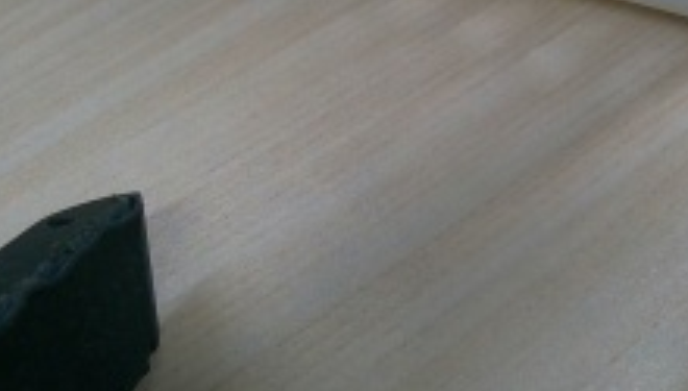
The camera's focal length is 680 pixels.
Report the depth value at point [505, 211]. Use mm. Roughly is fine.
108 mm, roughly.

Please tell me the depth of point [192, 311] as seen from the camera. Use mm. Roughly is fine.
It's about 106 mm away.

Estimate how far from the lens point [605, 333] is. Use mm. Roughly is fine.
Somewhere near 98 mm.

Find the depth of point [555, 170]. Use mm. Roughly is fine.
109 mm or so.

